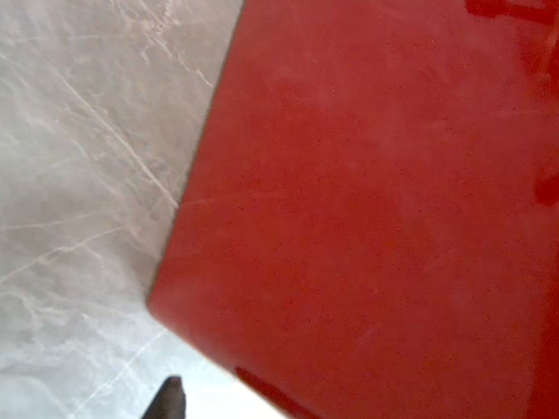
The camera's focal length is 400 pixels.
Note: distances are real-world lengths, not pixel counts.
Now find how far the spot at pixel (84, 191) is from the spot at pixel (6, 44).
5.0 cm
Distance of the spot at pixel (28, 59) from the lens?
12.5 cm
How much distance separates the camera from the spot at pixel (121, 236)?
14.0 cm
